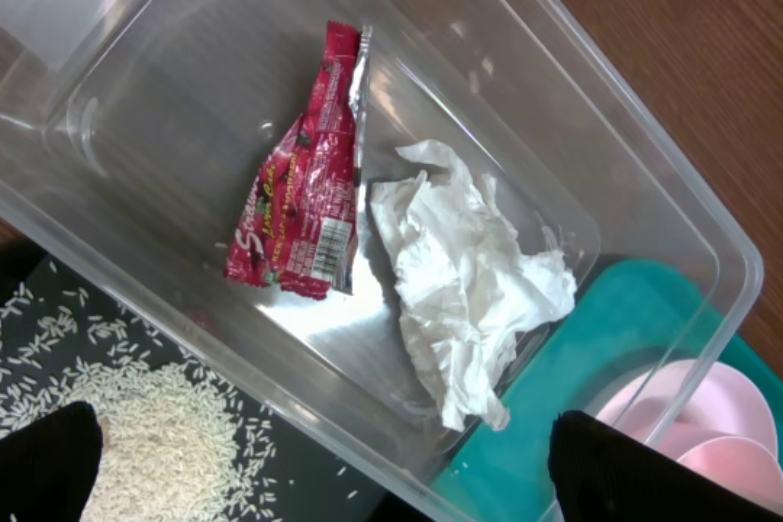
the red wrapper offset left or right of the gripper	left by 18 millimeters
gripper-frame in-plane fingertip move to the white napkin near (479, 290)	right by 84 millimeters, down by 56 millimeters
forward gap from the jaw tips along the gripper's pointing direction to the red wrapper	157 millimeters
